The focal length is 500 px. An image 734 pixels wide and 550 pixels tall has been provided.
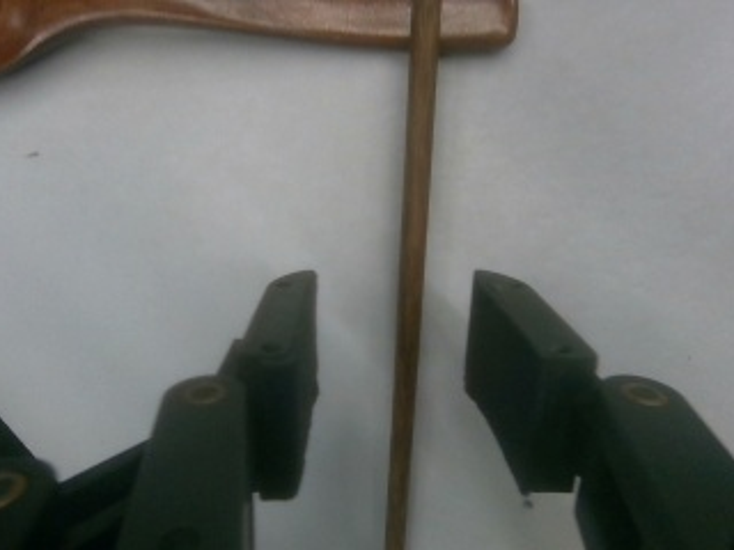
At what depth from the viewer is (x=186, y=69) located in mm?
133

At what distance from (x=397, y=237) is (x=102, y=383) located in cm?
8.9

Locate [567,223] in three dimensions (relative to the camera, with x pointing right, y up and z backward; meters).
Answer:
(0.052, 0.013, -0.131)

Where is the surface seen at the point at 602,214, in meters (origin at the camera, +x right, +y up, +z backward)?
(0.061, 0.016, -0.131)

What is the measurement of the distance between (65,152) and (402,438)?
119 millimetres

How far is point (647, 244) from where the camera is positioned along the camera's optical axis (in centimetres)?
13.1

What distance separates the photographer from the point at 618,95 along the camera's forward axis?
0.430 feet

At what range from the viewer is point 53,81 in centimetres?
13.3

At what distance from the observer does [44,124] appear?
133mm

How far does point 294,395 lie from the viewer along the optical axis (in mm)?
73

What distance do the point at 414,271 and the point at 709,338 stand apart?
0.255 ft

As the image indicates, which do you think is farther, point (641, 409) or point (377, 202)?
point (377, 202)

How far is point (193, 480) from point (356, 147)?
9.8 centimetres

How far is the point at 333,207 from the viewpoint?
0.432 ft

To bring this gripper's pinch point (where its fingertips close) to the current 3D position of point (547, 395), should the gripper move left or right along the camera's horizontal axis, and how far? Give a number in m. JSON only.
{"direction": "right", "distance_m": 0.021}

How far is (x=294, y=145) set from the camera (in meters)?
0.132

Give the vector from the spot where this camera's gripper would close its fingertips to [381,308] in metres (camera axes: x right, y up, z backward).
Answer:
(-0.001, -0.002, -0.019)

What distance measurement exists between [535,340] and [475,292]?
22mm

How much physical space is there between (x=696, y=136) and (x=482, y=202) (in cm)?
5.7

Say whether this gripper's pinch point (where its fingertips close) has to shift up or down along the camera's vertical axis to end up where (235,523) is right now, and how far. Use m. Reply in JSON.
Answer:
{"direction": "down", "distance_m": 0.018}

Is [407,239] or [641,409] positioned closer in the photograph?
[641,409]

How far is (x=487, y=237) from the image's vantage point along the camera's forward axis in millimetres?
131

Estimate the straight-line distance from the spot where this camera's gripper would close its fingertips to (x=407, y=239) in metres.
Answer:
0.024

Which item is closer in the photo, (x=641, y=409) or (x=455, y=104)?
(x=641, y=409)

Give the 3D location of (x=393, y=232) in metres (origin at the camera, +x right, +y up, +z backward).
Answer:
(0.007, 0.011, -0.132)
